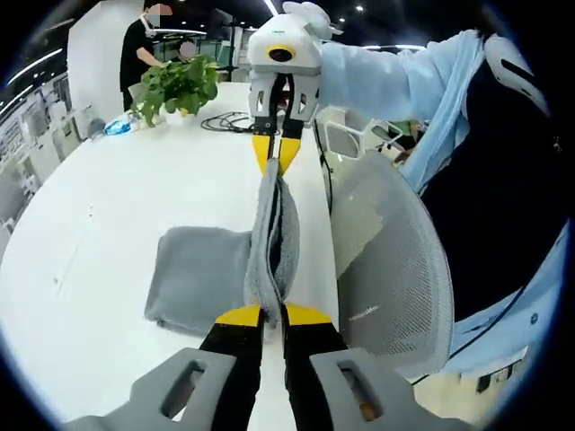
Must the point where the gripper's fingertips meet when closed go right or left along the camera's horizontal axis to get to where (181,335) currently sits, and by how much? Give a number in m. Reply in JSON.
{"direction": "left", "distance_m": 0.147}

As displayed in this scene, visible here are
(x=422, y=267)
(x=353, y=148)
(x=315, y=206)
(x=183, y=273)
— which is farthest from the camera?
(x=353, y=148)

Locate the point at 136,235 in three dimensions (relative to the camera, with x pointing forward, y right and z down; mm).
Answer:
(307, -296, 34)

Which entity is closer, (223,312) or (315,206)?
(223,312)

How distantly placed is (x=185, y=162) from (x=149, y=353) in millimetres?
476

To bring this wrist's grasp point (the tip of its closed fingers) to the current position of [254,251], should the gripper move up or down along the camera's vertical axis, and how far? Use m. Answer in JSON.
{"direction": "up", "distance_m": 0.027}

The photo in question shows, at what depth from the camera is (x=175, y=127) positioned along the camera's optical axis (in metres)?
0.63

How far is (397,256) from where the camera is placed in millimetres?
274

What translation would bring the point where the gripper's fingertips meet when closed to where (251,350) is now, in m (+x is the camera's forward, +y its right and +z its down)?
(-0.061, -0.009, 0.003)

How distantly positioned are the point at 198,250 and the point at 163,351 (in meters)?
0.19

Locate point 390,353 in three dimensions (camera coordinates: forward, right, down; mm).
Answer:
(181, 151, 185)

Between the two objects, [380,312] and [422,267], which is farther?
[380,312]

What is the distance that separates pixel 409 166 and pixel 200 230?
0.45 metres

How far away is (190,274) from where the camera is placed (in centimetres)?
28.4

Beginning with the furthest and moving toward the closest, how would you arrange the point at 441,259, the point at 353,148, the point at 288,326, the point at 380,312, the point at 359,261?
the point at 353,148 → the point at 359,261 → the point at 380,312 → the point at 441,259 → the point at 288,326

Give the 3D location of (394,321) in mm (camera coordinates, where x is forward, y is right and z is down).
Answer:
(213, 167, 151)

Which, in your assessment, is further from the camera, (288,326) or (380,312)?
(380,312)

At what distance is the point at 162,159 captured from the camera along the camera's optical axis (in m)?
0.48

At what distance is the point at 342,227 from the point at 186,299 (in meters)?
0.34

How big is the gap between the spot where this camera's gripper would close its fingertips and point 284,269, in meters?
0.02

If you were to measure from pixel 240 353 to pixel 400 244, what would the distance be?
308mm

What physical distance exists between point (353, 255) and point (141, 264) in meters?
0.41

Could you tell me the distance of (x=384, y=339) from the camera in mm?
208

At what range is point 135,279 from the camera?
25.1 centimetres

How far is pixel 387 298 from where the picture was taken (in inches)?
9.86

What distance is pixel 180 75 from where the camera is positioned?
453 mm

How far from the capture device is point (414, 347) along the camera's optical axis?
0.508 feet
